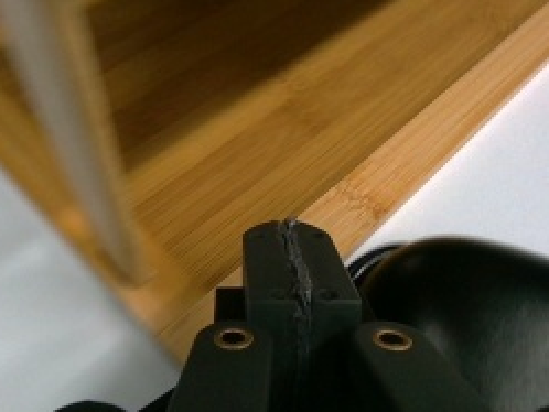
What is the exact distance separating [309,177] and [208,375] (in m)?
0.119

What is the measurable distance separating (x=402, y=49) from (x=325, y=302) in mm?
173

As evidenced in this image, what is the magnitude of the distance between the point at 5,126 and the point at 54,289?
0.070 metres

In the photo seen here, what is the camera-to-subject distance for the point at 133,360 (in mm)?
135

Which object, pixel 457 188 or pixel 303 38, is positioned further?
pixel 303 38

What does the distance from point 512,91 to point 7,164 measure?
0.668 feet

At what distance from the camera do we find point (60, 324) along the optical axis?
0.455 feet

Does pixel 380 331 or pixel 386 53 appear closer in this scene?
pixel 380 331

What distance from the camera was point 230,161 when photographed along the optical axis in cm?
17.6

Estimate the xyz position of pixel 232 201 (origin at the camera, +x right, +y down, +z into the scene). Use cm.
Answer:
(-1.5, -0.1, 16.6)

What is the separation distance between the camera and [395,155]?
17.9cm

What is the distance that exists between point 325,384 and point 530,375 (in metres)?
0.039

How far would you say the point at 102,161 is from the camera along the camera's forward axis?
3.79 inches

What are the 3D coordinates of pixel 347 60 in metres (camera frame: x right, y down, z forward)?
(0.031, -0.063, 0.214)

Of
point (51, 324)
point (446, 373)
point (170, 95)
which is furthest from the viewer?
point (170, 95)

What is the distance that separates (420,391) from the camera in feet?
0.203

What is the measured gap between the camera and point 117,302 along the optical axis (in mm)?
144

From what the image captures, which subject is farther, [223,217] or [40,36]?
[223,217]

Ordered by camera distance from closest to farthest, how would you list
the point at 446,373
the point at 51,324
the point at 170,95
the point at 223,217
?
the point at 446,373
the point at 51,324
the point at 223,217
the point at 170,95

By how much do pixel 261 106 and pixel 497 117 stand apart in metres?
0.098

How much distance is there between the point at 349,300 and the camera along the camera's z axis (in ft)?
0.261

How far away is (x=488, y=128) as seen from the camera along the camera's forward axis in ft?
0.662

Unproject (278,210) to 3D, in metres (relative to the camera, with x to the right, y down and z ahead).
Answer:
(0.001, 0.002, 0.165)
